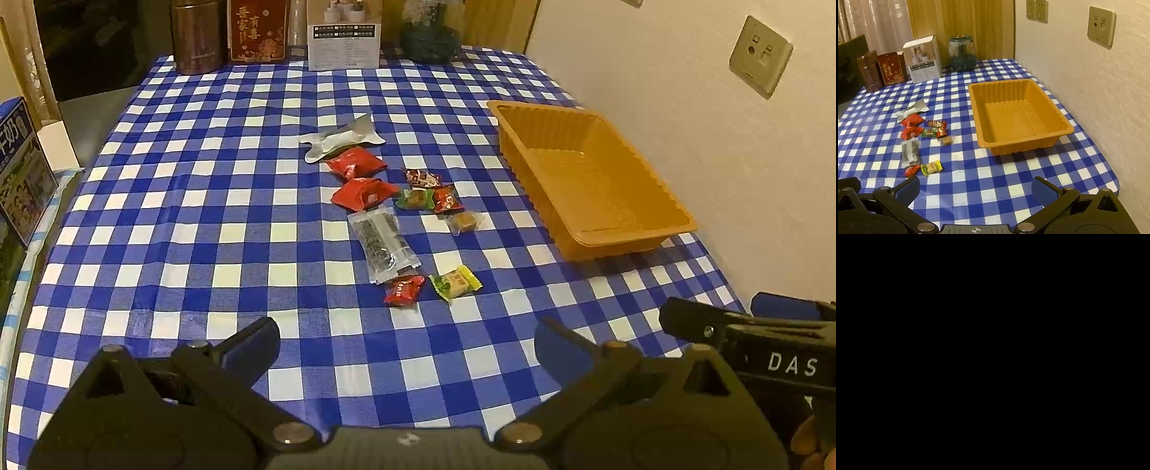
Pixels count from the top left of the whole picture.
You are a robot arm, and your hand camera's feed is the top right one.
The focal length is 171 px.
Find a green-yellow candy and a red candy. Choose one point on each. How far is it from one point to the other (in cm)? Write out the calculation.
Green-yellow candy: pixel (931, 167), depth: about 35.9 cm
Red candy: pixel (912, 170), depth: about 35.7 cm
Gap across the image: about 4.6 cm
Depth gap = 35.9 - 35.7 = 0.2 cm
Total distance = sqrt(gap across the image^2 + depth gap^2) = sqrt(4.6^2 + 0.2^2) = 4.6 cm
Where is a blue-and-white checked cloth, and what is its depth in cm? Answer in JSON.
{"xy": [999, 180], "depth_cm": 33.6}
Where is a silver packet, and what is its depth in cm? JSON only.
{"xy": [913, 110], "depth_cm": 52.5}
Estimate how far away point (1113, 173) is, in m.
0.30
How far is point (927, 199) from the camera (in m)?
0.31
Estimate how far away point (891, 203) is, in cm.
7.0
